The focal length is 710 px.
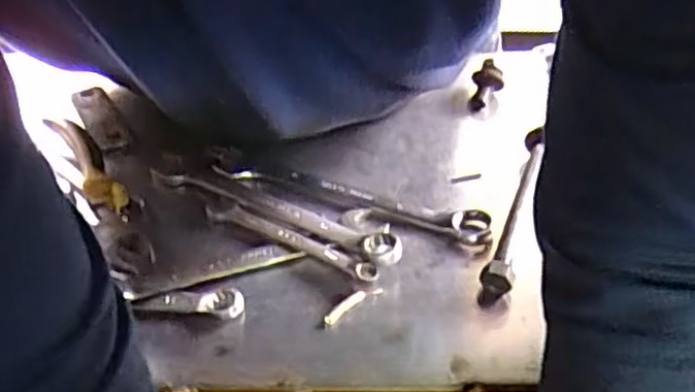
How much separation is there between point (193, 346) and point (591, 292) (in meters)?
0.194

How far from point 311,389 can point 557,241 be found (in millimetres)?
136

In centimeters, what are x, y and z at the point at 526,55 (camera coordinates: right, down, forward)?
(14.6, -11.5, 57.7)

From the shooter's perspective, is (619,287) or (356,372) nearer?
(619,287)

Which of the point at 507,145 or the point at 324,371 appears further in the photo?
the point at 507,145

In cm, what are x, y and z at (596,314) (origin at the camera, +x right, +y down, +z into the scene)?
(10.0, 4.7, 28.2)

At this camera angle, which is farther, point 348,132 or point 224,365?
point 348,132

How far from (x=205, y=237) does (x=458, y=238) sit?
0.486 feet

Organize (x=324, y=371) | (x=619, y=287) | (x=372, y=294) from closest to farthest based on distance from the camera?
(x=619, y=287), (x=324, y=371), (x=372, y=294)

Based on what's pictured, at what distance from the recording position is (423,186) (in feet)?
1.499

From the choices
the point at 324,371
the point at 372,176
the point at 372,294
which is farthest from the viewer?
the point at 372,176

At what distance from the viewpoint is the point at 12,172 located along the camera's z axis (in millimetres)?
255

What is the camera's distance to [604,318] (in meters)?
0.280

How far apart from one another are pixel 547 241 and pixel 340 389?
12.1 cm

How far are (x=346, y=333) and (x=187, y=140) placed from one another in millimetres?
180

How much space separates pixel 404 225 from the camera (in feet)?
1.389

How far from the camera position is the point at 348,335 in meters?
0.365

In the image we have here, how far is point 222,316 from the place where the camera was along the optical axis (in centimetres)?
36.4

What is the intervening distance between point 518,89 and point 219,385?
1.177ft

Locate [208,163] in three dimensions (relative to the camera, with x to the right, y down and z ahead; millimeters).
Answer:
(-91, -21, 465)

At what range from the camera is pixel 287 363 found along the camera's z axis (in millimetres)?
349

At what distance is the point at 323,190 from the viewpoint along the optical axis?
43.9 cm

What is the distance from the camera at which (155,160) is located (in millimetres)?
458
